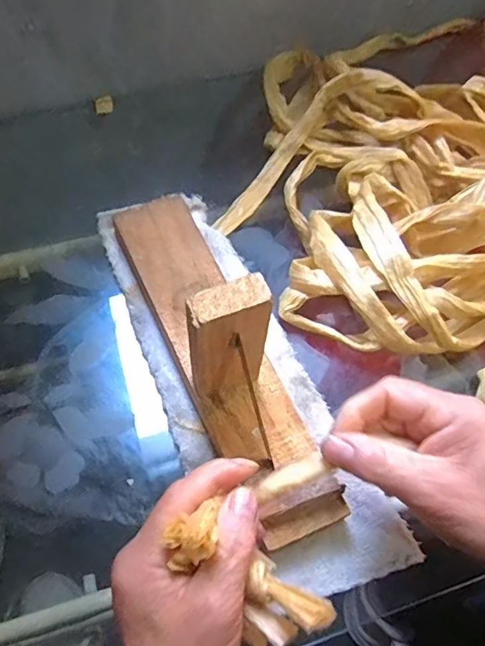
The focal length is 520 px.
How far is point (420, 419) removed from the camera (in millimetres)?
271

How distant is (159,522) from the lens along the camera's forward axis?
0.782 ft

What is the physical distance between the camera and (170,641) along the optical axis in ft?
0.706

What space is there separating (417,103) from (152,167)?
28.1cm

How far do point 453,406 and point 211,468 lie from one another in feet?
0.412

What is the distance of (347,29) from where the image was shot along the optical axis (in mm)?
559

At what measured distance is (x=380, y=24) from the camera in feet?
1.882

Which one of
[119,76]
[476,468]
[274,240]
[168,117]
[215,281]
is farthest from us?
[168,117]

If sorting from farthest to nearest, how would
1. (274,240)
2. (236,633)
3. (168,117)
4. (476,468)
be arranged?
(168,117), (274,240), (476,468), (236,633)

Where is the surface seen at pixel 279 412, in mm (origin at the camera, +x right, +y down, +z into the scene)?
(25, 61, 347)

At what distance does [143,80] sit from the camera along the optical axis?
0.523 meters

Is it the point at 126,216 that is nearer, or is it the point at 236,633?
the point at 236,633

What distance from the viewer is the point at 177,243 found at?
409mm

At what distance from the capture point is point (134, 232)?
0.409 meters

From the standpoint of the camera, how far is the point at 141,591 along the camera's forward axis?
0.743ft

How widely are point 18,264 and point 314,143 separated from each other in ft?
1.032

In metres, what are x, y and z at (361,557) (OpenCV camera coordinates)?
(0.076, 0.150, 0.323)

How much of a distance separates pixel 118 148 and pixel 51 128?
2.86 inches

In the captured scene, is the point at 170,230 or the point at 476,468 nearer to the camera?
the point at 476,468

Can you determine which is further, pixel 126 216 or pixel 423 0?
pixel 423 0

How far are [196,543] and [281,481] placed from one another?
0.066 metres

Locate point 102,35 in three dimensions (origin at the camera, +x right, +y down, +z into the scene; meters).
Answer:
(-0.122, -0.248, 0.471)

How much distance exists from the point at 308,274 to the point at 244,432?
0.131m
